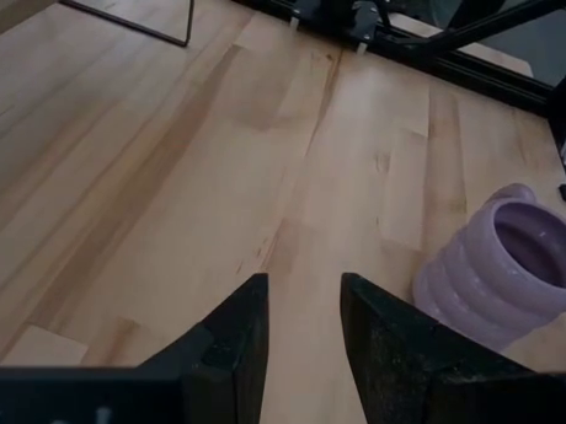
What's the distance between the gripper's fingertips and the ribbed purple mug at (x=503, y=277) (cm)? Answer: 19.6 centimeters
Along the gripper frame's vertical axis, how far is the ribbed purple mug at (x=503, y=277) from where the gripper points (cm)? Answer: 6.1 centimeters down
